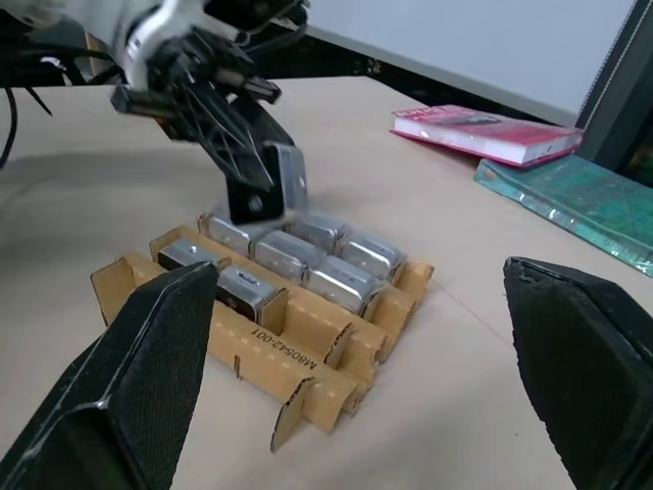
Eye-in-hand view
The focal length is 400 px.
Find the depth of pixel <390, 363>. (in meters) Close to 0.28m.
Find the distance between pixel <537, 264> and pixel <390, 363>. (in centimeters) It comes to 21cm.
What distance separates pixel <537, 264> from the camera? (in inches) About 3in from the camera.
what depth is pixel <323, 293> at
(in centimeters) Its depth is about 27cm.
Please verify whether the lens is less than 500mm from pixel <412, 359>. yep
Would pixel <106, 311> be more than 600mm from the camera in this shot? nope
